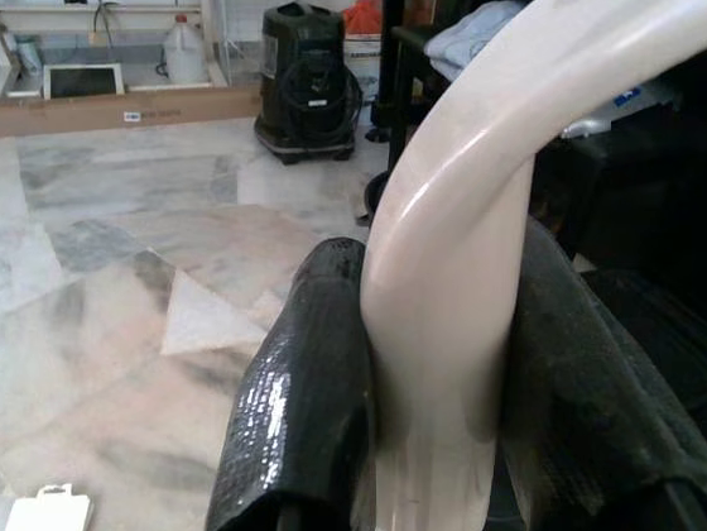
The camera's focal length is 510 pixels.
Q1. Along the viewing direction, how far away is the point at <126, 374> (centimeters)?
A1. around 91.6 centimeters

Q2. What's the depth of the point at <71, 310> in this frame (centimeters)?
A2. around 102.9 centimeters

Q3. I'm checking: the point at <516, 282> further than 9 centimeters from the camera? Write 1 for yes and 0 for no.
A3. 0

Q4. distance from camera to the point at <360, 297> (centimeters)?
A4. around 6.6 centimeters

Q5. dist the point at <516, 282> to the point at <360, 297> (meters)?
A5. around 0.020 meters

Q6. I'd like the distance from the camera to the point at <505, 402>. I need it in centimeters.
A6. around 7.0 centimeters

